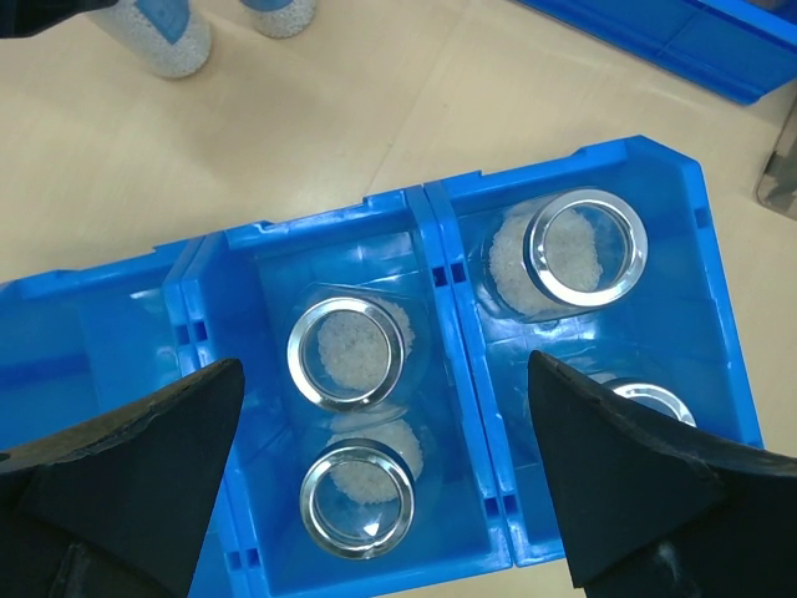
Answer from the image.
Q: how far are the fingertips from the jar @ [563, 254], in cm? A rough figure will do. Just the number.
17
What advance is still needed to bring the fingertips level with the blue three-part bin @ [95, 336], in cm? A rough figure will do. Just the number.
15
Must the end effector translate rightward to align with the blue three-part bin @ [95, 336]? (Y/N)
N
